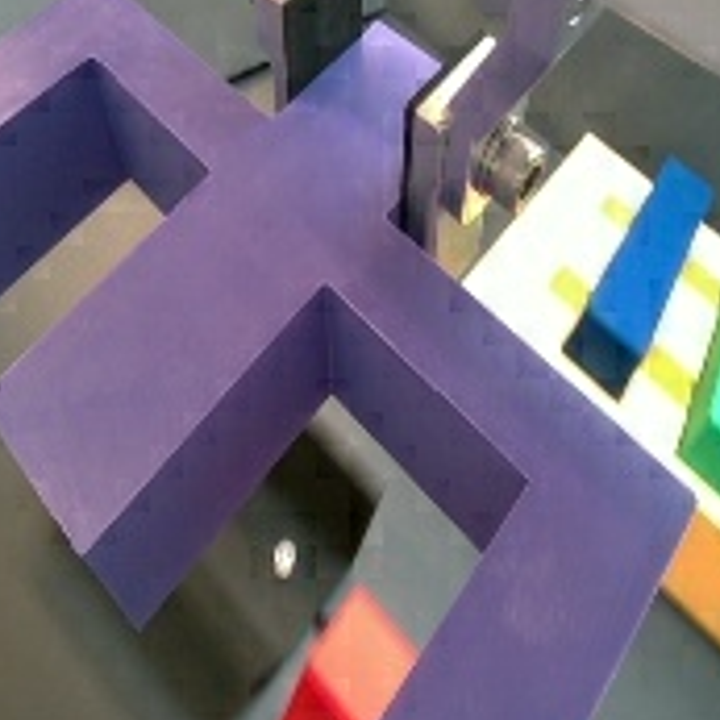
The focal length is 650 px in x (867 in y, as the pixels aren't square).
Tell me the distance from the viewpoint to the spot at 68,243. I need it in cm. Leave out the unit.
37.4
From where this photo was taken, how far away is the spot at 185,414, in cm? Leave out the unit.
10.8
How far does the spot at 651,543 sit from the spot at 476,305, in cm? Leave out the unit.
4.1
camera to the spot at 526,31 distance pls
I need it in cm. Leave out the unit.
10.4
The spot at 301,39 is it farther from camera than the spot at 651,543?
yes
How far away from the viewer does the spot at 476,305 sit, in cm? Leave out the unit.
11.8
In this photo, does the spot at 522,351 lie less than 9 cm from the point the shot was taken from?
no
